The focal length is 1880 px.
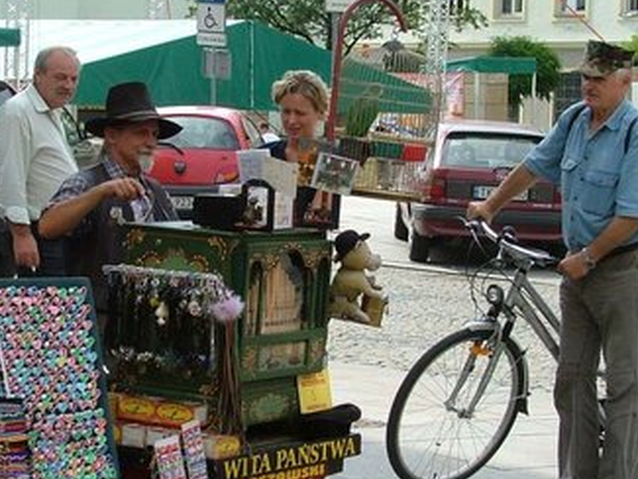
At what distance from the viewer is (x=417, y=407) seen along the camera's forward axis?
7977 millimetres

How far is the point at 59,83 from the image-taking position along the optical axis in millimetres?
7915

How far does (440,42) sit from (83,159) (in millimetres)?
13194

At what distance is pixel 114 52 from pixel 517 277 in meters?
20.5

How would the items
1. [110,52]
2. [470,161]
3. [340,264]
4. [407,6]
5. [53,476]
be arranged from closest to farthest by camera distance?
[53,476] → [340,264] → [470,161] → [110,52] → [407,6]

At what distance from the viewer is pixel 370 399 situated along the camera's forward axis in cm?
1085

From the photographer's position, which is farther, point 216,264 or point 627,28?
point 627,28

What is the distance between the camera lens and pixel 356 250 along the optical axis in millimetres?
7253

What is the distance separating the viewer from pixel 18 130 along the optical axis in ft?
25.8

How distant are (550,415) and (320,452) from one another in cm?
374

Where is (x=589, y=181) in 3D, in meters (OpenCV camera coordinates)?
(1.11, -0.24, 7.73)

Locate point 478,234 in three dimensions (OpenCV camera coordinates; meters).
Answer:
(0.72, -0.02, 8.55)

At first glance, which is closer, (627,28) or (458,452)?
(458,452)

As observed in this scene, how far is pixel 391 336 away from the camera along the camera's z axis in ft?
47.5

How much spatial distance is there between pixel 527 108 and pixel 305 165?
49875 mm

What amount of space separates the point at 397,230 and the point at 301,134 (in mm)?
17907

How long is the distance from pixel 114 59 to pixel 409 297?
11.1m

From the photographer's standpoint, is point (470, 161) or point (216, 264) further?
point (470, 161)

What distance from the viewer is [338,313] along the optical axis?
284 inches

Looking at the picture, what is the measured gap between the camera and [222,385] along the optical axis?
21.6 ft

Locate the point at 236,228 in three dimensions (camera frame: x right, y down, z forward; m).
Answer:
(-0.29, -0.04, 6.70)

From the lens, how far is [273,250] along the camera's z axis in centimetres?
674

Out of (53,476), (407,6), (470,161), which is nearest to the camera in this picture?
(53,476)
